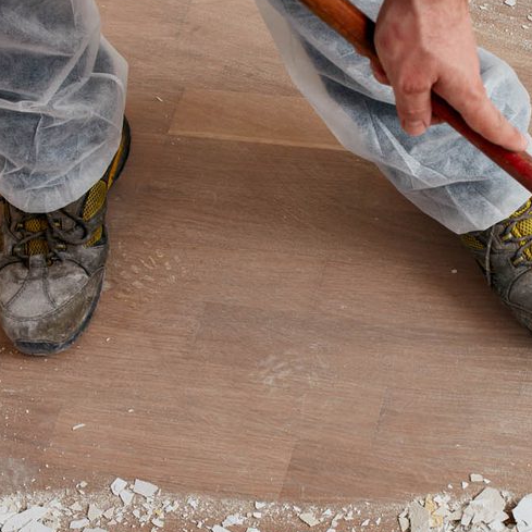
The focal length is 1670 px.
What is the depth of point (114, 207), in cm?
179.1
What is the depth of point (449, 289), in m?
1.701
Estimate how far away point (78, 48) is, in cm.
162.2
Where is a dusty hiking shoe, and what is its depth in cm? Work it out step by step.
Location: (53, 267)
Edge pixels: (16, 347), (125, 119)
Size in the image = sqrt((125 - 16)**2 + (347 - 119)**2) = 253 px
Real size ~ 25.9 cm
Depth = focal length * real size / size in the image = 1670 * 25.9 / 253 = 171.0 cm
